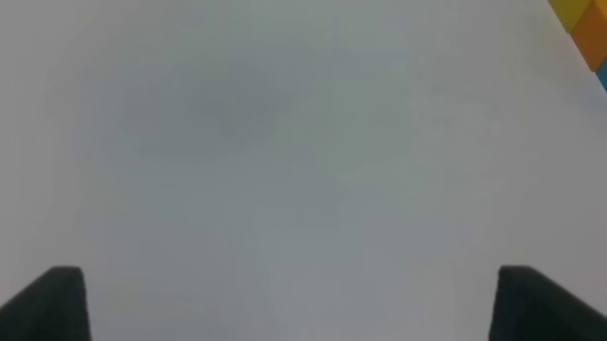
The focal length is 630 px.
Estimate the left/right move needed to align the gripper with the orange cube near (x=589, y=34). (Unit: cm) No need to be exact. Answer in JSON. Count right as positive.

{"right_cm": 23}

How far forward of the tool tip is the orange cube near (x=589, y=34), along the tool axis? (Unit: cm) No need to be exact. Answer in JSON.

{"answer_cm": 36}

